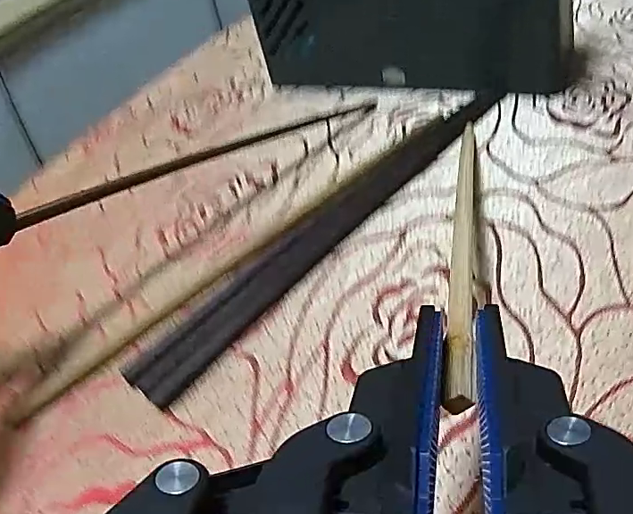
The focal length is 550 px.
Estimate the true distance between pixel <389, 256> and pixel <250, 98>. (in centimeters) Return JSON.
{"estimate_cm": 21.0}

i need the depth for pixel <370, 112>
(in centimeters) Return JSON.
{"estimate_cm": 32.3}

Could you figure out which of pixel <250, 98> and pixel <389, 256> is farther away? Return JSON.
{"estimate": "pixel <250, 98>"}

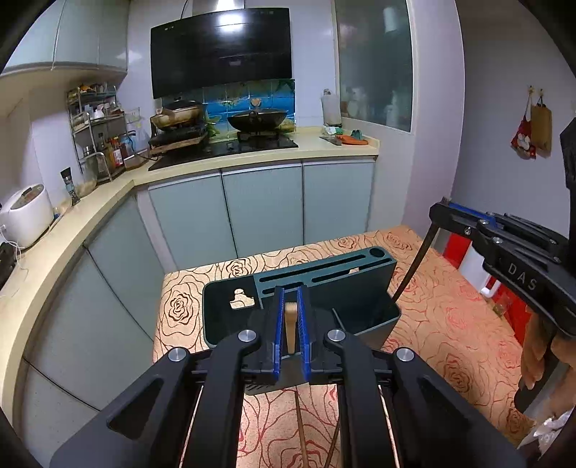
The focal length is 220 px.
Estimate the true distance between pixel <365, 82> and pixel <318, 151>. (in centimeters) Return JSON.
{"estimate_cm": 52.3}

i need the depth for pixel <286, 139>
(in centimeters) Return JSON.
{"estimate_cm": 111.7}

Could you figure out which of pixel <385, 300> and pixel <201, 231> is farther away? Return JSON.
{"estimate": "pixel <201, 231>"}

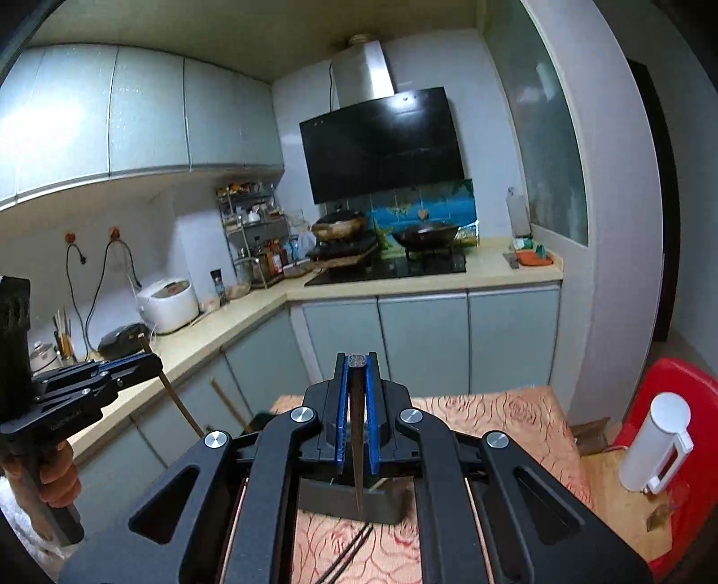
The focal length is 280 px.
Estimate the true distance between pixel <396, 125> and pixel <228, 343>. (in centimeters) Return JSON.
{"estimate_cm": 127.8}

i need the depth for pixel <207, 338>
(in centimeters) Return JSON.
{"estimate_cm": 87.5}

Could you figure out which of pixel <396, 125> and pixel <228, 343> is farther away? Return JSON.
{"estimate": "pixel <396, 125>"}

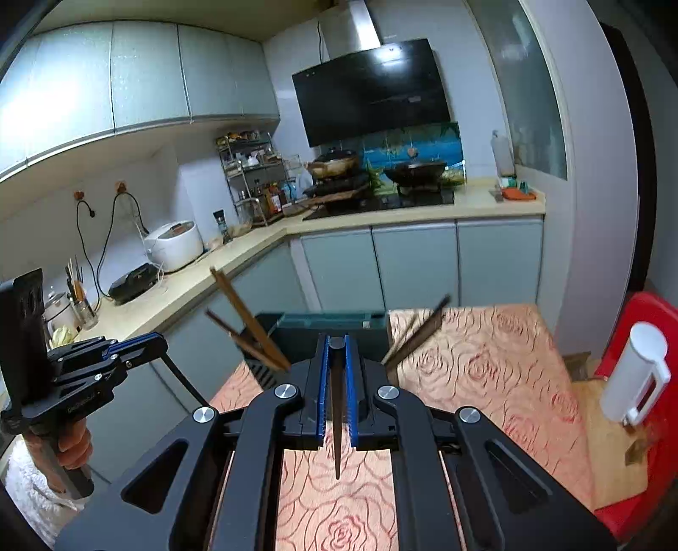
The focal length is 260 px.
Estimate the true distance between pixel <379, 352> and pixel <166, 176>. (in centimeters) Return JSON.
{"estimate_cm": 143.1}

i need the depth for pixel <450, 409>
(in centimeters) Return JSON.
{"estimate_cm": 32.9}

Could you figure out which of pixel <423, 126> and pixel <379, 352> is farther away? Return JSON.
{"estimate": "pixel <423, 126>"}

